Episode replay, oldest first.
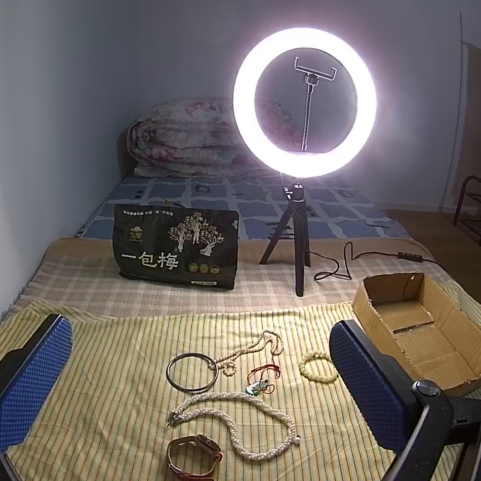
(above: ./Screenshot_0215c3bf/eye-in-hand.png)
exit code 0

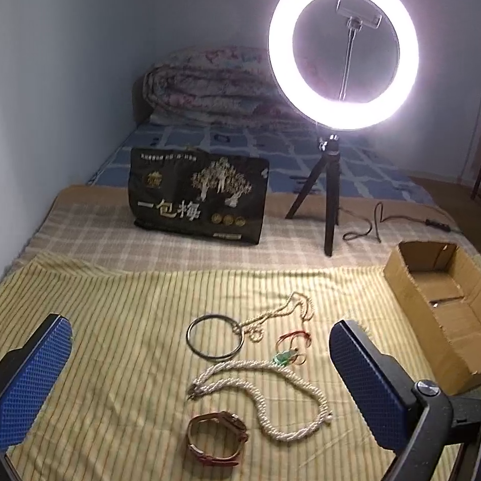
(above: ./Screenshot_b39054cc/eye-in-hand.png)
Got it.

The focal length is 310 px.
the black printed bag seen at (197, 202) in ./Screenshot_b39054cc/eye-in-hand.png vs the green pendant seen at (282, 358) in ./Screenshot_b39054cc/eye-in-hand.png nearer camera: The green pendant.
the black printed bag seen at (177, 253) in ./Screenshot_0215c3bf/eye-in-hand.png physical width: 14.3 centimetres.
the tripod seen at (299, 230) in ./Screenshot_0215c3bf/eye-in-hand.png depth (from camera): 55.8 centimetres.
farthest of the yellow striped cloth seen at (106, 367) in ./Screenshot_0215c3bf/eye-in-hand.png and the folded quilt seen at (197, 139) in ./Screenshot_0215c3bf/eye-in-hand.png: The folded quilt.
